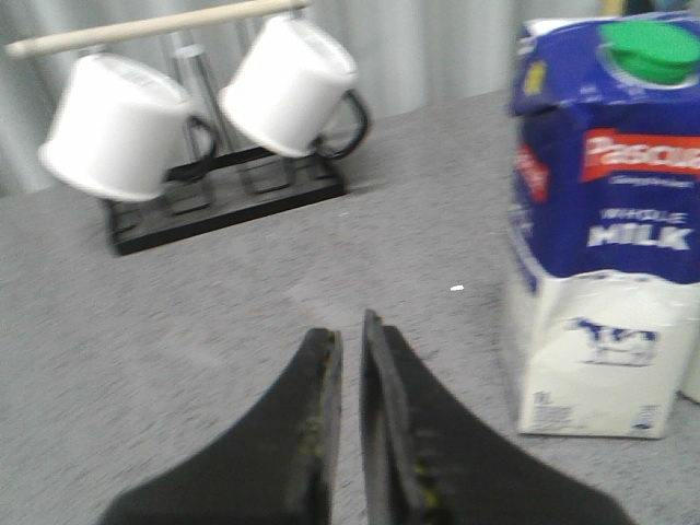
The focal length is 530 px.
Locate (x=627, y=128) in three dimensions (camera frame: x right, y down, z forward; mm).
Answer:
(98, -39, 191)

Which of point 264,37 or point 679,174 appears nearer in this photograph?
point 679,174

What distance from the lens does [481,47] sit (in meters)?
0.70

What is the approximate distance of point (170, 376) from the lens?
1.175 feet

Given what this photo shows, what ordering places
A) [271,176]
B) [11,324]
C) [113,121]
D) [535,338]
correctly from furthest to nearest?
[271,176] → [11,324] → [113,121] → [535,338]

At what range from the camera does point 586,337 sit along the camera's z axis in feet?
0.81

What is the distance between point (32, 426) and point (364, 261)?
0.830ft

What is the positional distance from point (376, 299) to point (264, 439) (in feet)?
1.09

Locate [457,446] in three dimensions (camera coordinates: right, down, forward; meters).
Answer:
(0.014, 0.027, 0.070)

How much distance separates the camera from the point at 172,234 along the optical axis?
0.49 meters

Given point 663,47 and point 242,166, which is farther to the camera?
point 242,166

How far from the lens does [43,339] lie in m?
0.40

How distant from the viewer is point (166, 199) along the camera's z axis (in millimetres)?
548

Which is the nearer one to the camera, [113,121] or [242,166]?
[113,121]

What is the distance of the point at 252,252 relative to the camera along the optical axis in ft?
1.53

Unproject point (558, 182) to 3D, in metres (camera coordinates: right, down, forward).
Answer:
(0.081, -0.022, 0.210)

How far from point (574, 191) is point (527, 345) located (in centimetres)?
8.8

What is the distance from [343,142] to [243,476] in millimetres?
585

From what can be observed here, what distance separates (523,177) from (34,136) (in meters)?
0.54

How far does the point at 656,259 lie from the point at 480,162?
13.83 inches

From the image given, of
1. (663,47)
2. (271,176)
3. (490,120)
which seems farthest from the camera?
(490,120)

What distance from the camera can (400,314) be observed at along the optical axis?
38.5cm

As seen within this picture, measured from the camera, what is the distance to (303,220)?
0.50 meters
